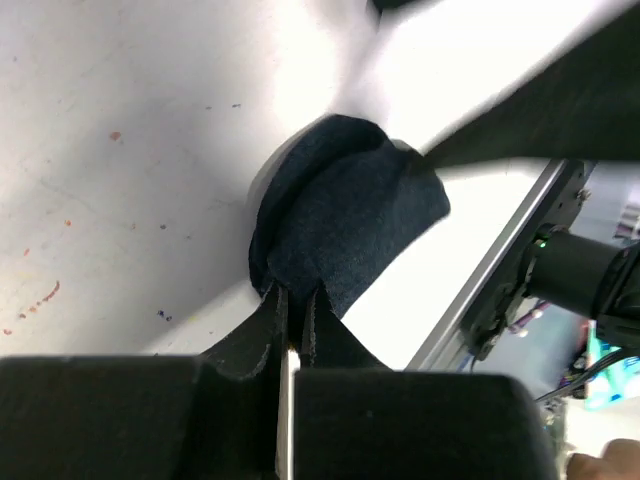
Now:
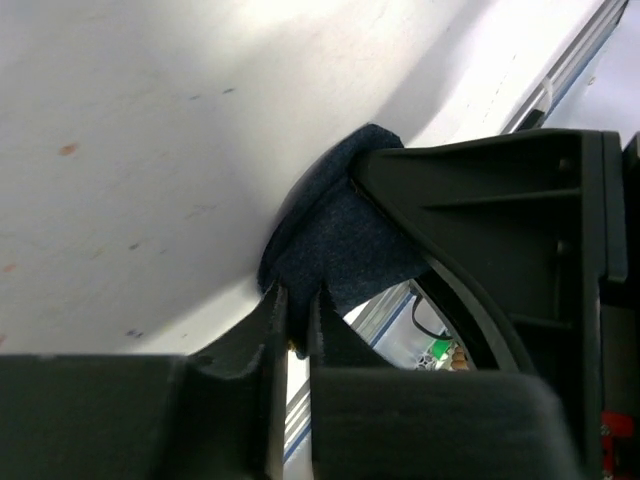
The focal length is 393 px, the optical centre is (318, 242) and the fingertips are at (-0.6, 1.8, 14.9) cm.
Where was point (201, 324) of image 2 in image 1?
[227, 323]
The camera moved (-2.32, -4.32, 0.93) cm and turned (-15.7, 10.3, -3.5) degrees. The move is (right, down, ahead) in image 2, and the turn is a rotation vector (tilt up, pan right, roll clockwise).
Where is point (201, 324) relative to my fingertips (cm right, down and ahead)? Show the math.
Match in image 1: (227, 323)
Lens distortion: small
Corrected for the turn = (227, 323) rotated by (15.7, -10.3, 3.5) degrees = (149, 207)
Parallax in y = 207 - 324 = -117 px
Pixels from centre = 207 - 242 = -35 px
Depth = (focal length * move down - pixels from centre * move ahead) / parallax = (393 * (-4.32) - (-35) * 0.93) / (-117) = (-1697.76 - (-32.55)) / (-117) = -1665.21 / (-117) = 14.2 cm
Right of the camera = (x - centre x) * depth / focal length = (201 - 318) * 14.2 / 393 = -4.2 cm
Down from the camera = (y - centre y) * depth / focal length = (324 - 242) * 14.2 / 393 = 3.0 cm
Offset = (right, down, depth) - fingertips = (-4.2, 3.0, 14.2) - (-0.6, 1.8, 14.9) = (-3.6, 1.2, -0.7) cm
Between the fingers? maybe
